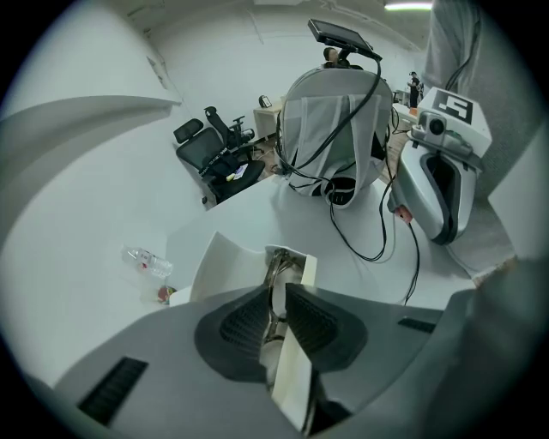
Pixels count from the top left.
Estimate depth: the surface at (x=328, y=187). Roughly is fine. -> ~43 cm
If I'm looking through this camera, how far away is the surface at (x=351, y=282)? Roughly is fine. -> ~29 cm
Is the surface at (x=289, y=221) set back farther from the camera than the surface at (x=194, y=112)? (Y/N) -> N
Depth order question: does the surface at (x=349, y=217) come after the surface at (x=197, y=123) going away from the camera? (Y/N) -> N
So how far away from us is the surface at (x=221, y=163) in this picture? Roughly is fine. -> ~124 cm
